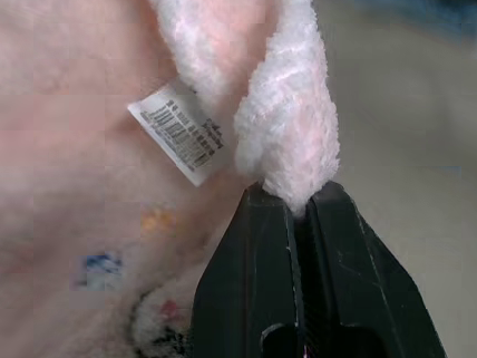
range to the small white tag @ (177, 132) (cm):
11
